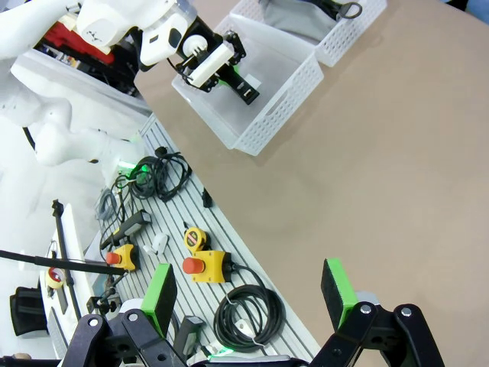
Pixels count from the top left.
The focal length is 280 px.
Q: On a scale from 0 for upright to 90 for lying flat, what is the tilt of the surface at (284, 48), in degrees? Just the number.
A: 10
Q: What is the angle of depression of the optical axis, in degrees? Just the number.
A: 51
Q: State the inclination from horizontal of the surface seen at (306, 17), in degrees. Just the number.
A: 85
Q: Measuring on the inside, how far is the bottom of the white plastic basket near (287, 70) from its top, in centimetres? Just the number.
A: 7.3
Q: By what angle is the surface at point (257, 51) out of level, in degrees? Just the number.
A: 1
